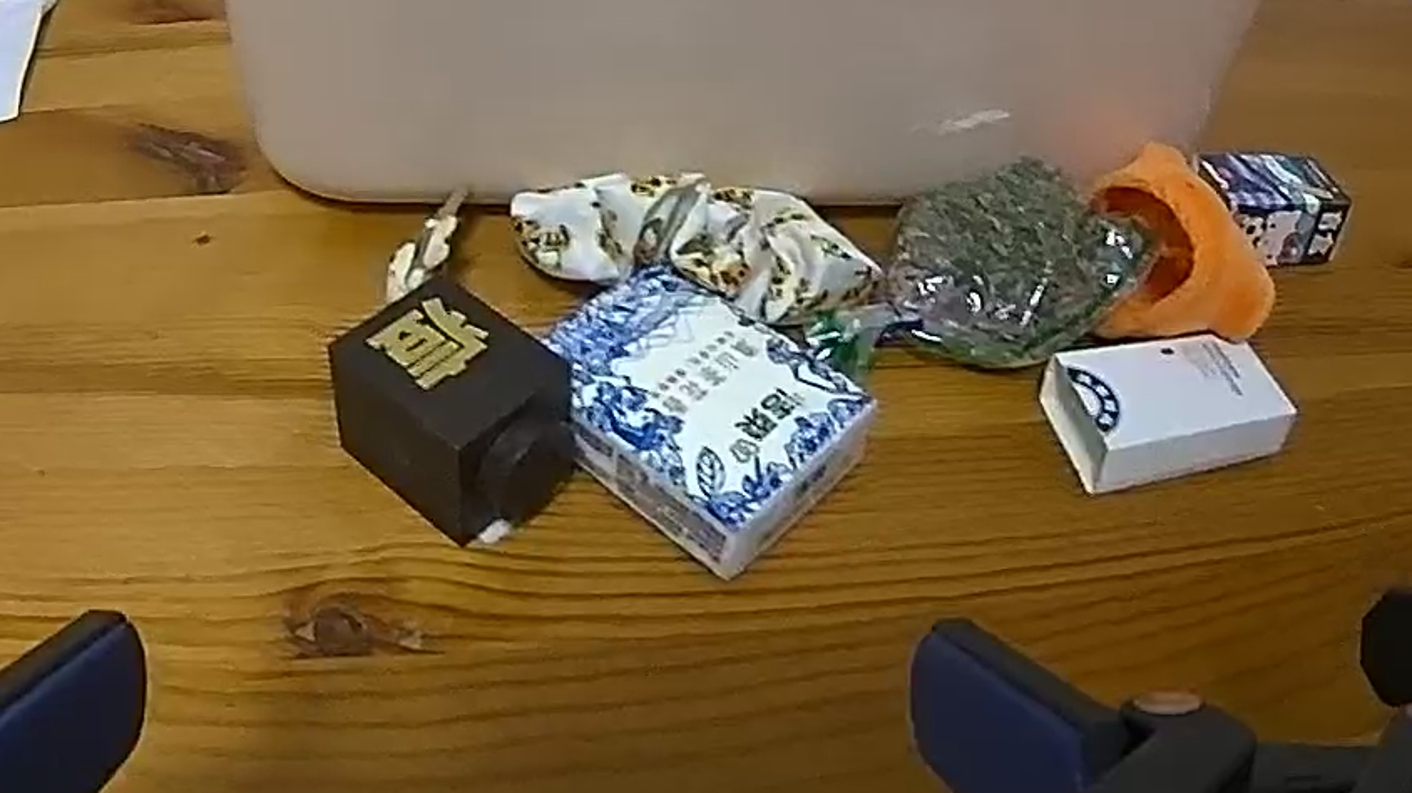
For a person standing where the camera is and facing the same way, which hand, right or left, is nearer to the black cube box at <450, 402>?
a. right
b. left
b.
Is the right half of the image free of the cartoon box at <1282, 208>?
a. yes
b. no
b.
